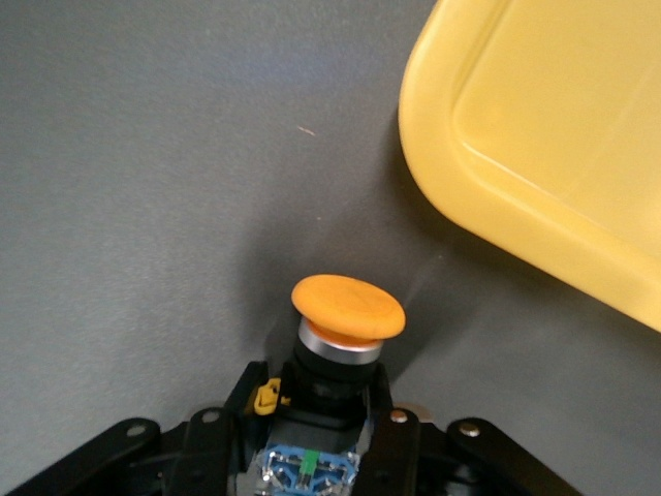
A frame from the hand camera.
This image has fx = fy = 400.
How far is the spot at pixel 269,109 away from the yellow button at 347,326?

Approximately 3.0 in

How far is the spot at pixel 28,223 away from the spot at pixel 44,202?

Approximately 0.4 in

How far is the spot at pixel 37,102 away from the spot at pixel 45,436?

Approximately 5.0 in

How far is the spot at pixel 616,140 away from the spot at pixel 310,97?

Approximately 4.4 in

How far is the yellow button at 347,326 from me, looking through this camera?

Approximately 4.8 in

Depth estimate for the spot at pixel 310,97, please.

Approximately 5.3 in

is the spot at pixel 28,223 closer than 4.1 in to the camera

No

